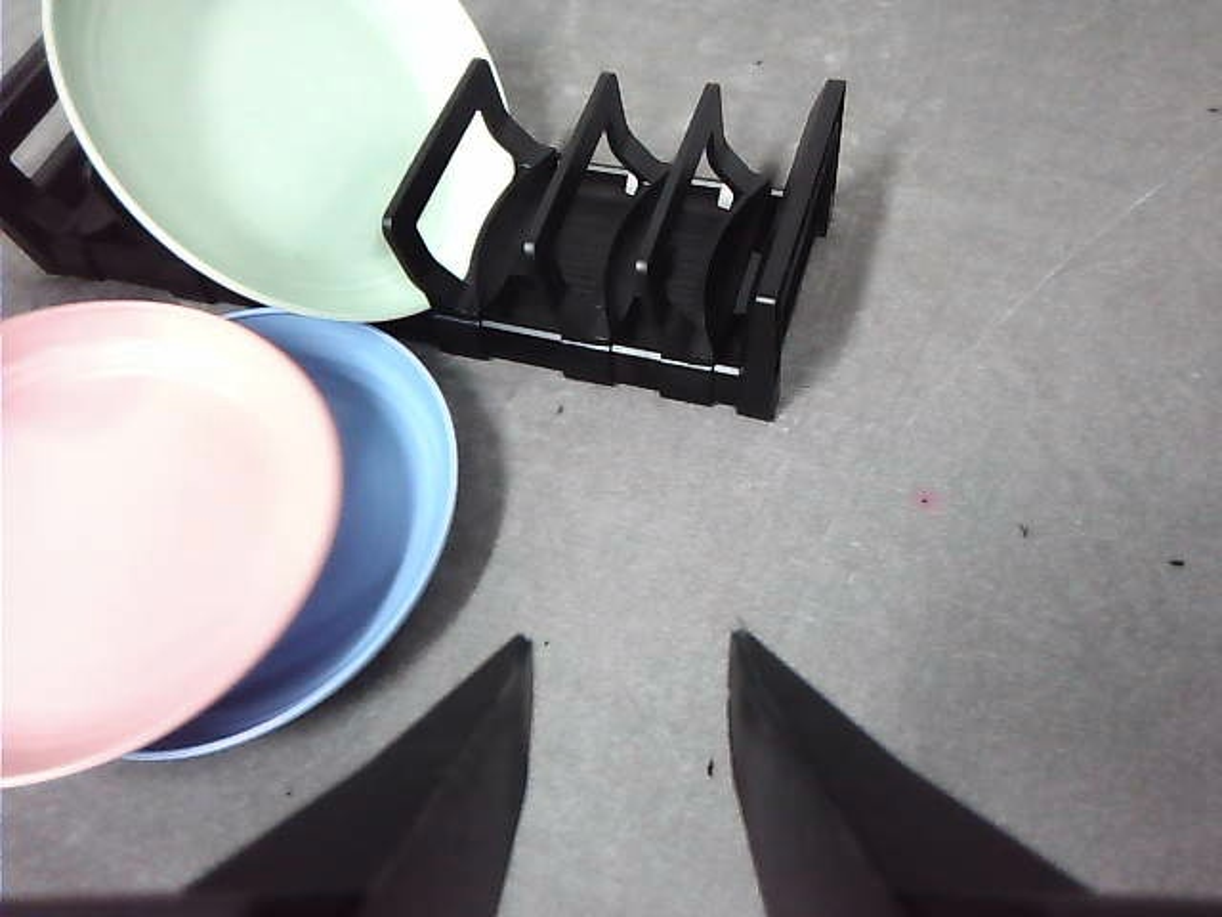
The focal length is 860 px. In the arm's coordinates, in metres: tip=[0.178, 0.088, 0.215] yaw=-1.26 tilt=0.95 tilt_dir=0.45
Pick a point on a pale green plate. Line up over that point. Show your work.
Pale green plate: pixel (256, 128)
Where the gripper would land: (737, 860)
Gap right in the picture ≈ -0.181 m
Gap up in the picture ≈ 0.278 m
Picture right, in the arm's axes = (cos(yaw), sin(yaw)) = (cos(-1.26), sin(-1.26)) = (0.306, -0.952)
Picture up, in the arm's axes = (-sin(yaw), cos(yaw)) = (0.952, 0.306)
Move = gap right × picture right + gap up × picture up = -0.181 × (0.306, -0.952) + 0.278 × (0.952, 0.306) = (0.209, 0.257) m
New position = tip + move = (0.178, 0.088) + (0.209, 0.257) = (0.387, 0.345) m
Length of the move = √(0.209² + 0.257²) = 0.331 m
Lined up before the move (within 0.02 m)? 0.331 ≥ 0.02, so no
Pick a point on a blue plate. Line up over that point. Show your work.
Blue plate: pixel (388, 405)
Where the gripper would land: (737, 860)
Gap right in the picture ≈ -0.138 m
Gap up in the picture ≈ 0.179 m
Picture right, in the arm's axes = (cos(yaw), sin(yaw)) = (cos(-1.26), sin(-1.26)) = (0.306, -0.952)
Picture up, in the arm's axes = (-sin(yaw), cos(yaw)) = (0.952, 0.306)
Move = gap right × picture right + gap up × picture up = -0.138 × (0.306, -0.952) + 0.179 × (0.952, 0.306) = (0.128, 0.186) m
New position = tip + move = (0.178, 0.088) + (0.128, 0.186) = (0.306, 0.274) m
Length of the move = √(0.128² + 0.186²) = 0.226 m
Lined up before the move (within 0.02 m)? 0.226 ≥ 0.02, so no
